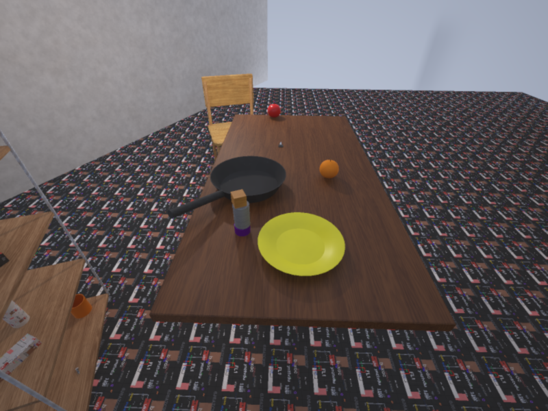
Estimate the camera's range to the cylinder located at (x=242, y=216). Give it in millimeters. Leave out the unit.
627
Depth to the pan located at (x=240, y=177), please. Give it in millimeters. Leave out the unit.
883
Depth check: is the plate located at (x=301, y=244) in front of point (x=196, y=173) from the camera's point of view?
yes
